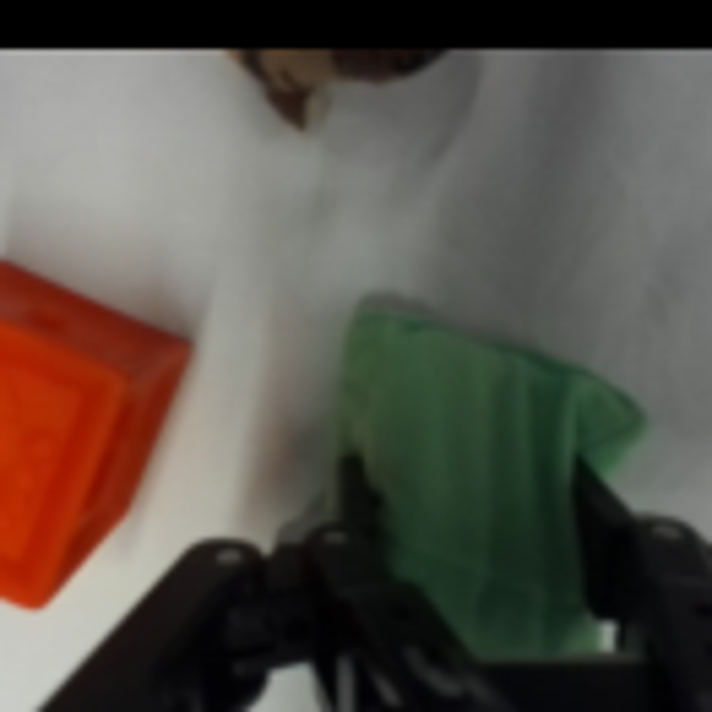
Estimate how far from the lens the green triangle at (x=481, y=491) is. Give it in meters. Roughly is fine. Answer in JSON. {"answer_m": 0.14}
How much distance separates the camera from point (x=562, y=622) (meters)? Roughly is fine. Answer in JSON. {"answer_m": 0.13}
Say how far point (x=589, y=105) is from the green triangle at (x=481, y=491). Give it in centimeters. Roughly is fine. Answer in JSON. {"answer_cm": 10}
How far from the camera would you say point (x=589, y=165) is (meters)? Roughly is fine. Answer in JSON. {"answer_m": 0.16}
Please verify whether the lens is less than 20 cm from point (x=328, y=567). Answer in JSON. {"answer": true}
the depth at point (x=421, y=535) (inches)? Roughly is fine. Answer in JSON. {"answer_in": 5}
